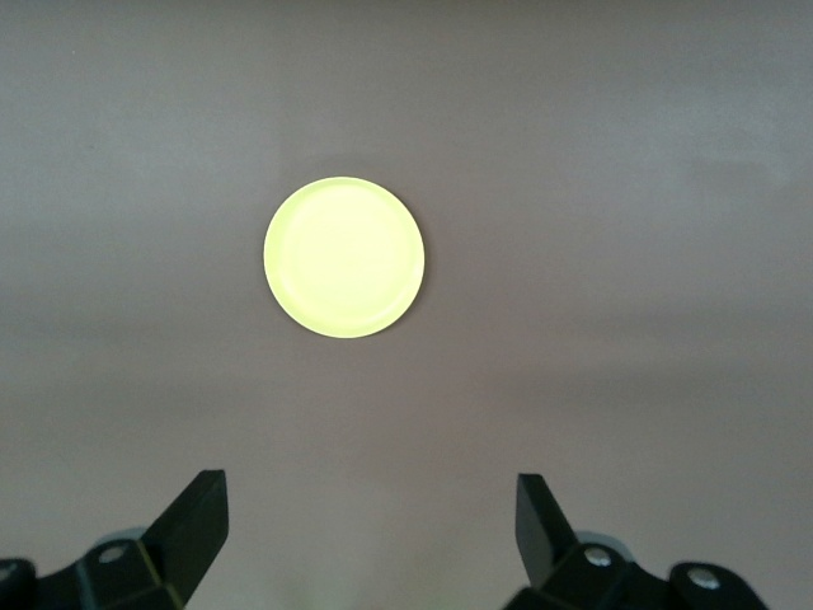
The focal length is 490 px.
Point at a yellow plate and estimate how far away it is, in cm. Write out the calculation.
Pixel: (344, 258)
Edge pixels: (263, 257), (424, 257)
Apparent size = 424 - 263 = 161 px
Actual size ~ 18.7 cm
Depth = focal length * actual size / apparent size = 490 * 18.7 / 161 = 56.9 cm
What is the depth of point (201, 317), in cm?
60.2
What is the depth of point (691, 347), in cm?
59.1
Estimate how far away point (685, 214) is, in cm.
56.3
